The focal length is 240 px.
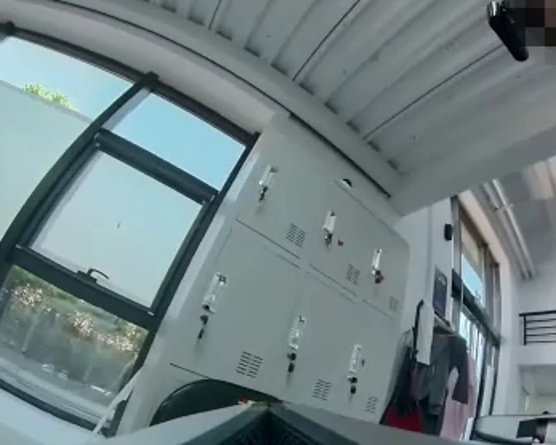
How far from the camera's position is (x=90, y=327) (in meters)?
0.923

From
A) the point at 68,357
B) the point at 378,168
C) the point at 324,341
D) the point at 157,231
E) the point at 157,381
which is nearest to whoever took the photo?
the point at 157,381

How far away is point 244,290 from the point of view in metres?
0.642

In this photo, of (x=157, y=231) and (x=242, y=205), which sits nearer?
(x=242, y=205)

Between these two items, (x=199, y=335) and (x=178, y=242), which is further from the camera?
(x=178, y=242)

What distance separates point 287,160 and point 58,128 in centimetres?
144.6

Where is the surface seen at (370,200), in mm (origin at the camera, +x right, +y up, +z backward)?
(737, 189, -1923)

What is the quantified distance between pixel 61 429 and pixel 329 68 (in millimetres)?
2622

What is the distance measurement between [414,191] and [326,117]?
0.908m

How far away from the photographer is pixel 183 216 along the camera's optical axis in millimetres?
1393

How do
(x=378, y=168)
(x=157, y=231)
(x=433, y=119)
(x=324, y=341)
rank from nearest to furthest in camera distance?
1. (x=324, y=341)
2. (x=157, y=231)
3. (x=433, y=119)
4. (x=378, y=168)

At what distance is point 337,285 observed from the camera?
2.732 ft

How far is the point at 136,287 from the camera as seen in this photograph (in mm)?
1115

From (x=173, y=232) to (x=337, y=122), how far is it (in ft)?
4.742

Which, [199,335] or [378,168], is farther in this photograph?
[378,168]

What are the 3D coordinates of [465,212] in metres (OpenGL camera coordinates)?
(3.741, 0.387, -4.334)

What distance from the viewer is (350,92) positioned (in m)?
1.726

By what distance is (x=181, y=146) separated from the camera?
1.592 metres

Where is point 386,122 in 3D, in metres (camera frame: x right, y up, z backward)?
(0.819, 0.786, -1.798)

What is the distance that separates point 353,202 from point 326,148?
0.958m

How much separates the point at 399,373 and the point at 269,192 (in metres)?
1.489

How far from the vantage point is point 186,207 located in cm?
142.6

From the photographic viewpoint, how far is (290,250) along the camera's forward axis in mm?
778
